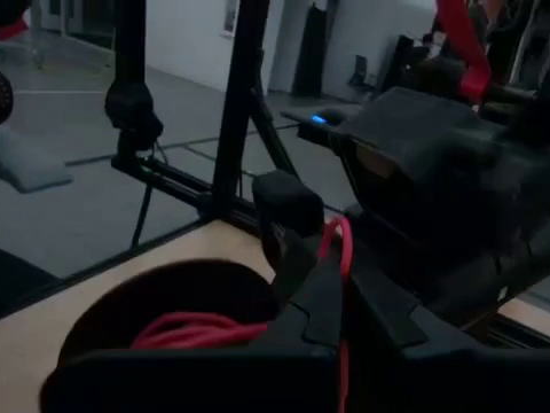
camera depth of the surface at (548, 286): 2.19 m
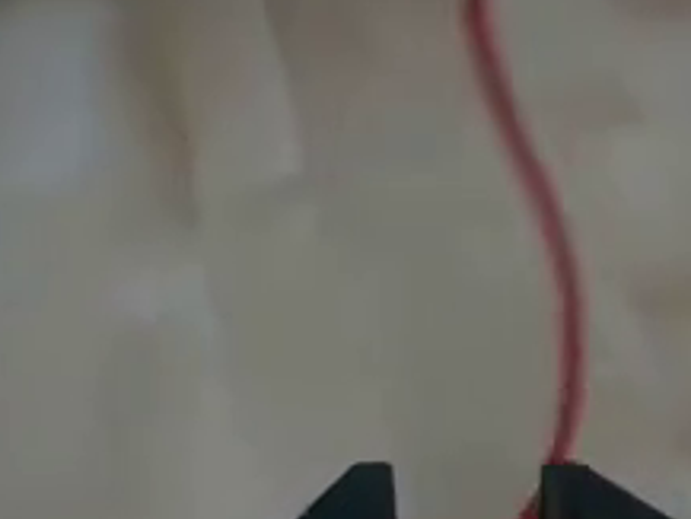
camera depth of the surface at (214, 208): 0.39 m
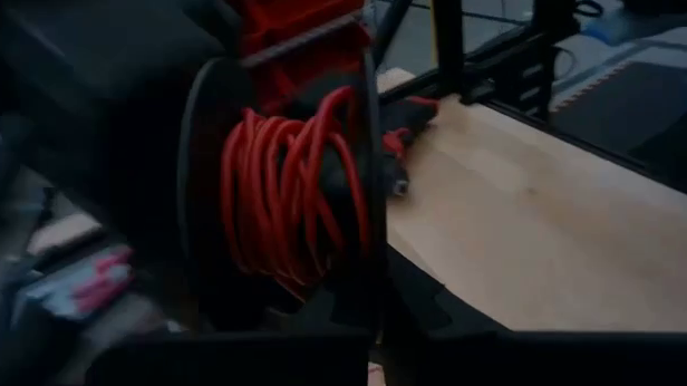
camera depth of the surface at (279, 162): 0.10 m
